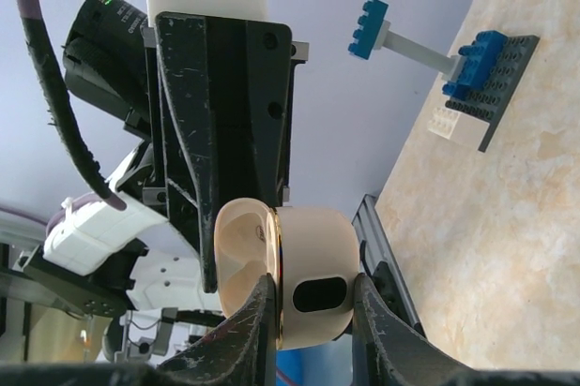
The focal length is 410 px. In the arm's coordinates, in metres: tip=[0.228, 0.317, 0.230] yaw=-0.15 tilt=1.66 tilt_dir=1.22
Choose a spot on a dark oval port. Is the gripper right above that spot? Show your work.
Dark oval port: at (318, 293)
Going straight down, the gripper lands at: (319, 283)
Error right in the image ≈ 0.009 m
Error up in the image ≈ -0.015 m
Image right, in the arm's axes = (cos(yaw), sin(yaw)) = (cos(-0.15), sin(-0.15)) = (0.989, -0.149)
Image up, in the arm's axes = (-sin(yaw), cos(yaw)) = (0.149, 0.989)
Move = error right × image right + error up × image up = 0.009 × (0.989, -0.149) + (-0.015) × (0.149, 0.989) = (0.007, -0.016) m
Target = tip + move = (0.228, 0.317) + (0.007, -0.016) = (0.235, 0.301) m
Length of the move = √(0.007² + (-0.016)²) = 0.017 m
Lined up (within 0.02 m)? 0.017 < 0.02, so yes
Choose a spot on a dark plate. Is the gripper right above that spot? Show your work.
Dark plate: at (486, 80)
Going straight down, the gripper lands at: (319, 283)
Error right in the image ≈ 0.036 m
Error up in the image ≈ 0.381 m
Image right, in the arm's axes = (cos(yaw), sin(yaw)) = (cos(-0.15), sin(-0.15)) = (0.989, -0.149)
Image up, in the arm's axes = (-sin(yaw), cos(yaw)) = (0.149, 0.989)
Move = error right × image right + error up × image up = 0.036 × (0.989, -0.149) + 0.381 × (0.149, 0.989) = (0.092, 0.371) m
Target = tip + move = (0.228, 0.317) + (0.092, 0.371) = (0.320, 0.688) m
Length of the move = √(0.092² + 0.371²) = 0.382 m
Lined up (within 0.02 m)? 0.382 ≥ 0.02, so no
